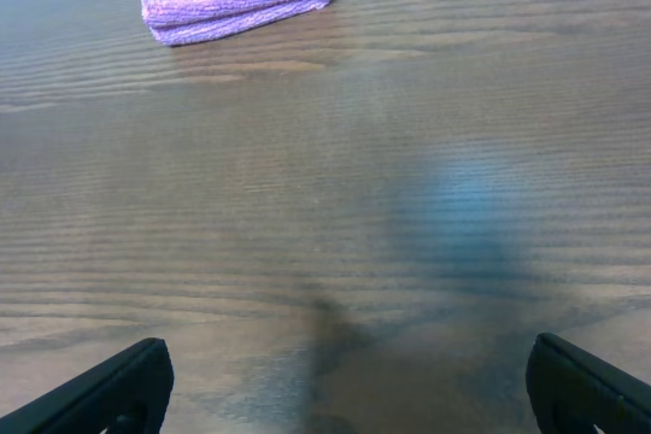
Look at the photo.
Prompt: does the tool need to go right to center on the small pink cloth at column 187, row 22
Response: No

Prompt: In this picture, how far from the camera is the small pink cloth, in inches?
Response: Estimated at 11.8 inches.

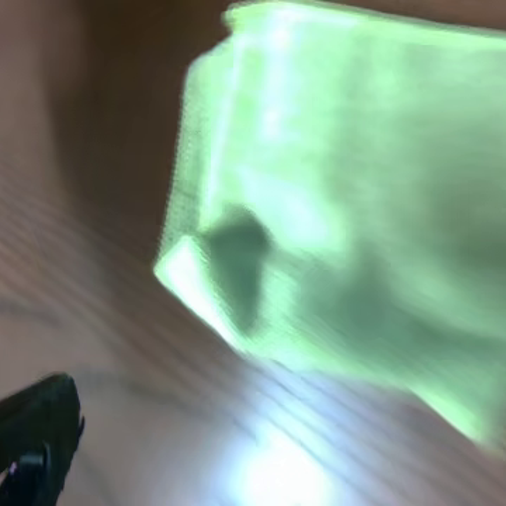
Prompt: does the tool need to go right to center on the cloth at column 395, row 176
Response: Yes

Prompt: In this picture, how far from the camera is the cloth, in inches?
Response: Estimated at 6.9 inches.

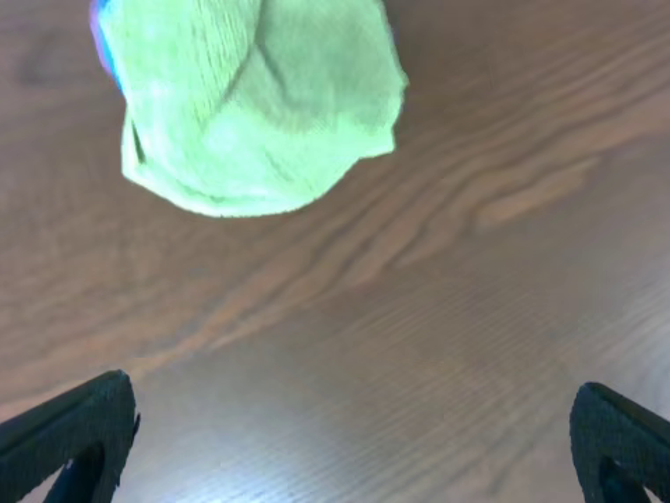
Prompt: does the tool need to go right to center on the cloth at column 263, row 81
Response: No

Prompt: In this picture, how far from the camera is the cloth, in inches?
Response: Estimated at 11.2 inches.

